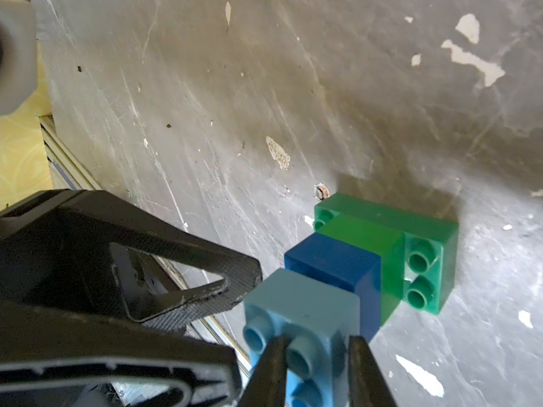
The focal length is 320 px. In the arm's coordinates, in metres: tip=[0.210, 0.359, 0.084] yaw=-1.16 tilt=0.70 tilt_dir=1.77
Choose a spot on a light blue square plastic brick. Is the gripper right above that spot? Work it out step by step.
Light blue square plastic brick: at (298, 307)
Spot straight below the gripper: (312, 355)
Error right in the picture ≈ -0.004 m
Error up in the picture ≈ 0.014 m
Picture right, in the arm's axes = (cos(yaw), sin(yaw)) = (cos(-1.16), sin(-1.16)) = (0.399, -0.917)
Picture up, in the arm's axes = (-sin(yaw), cos(yaw)) = (0.917, 0.399)
Move = error right × picture right + error up × picture up = -0.004 × (0.399, -0.917) + 0.014 × (0.917, 0.399) = (0.011, 0.009) m
Goal = tip + move = (0.210, 0.359) + (0.011, 0.009) = (0.221, 0.368) m
Distance to move = √(0.011² + 0.009²) = 0.014 m
Lined up (within 0.02 m)? 0.014 < 0.02, so yes
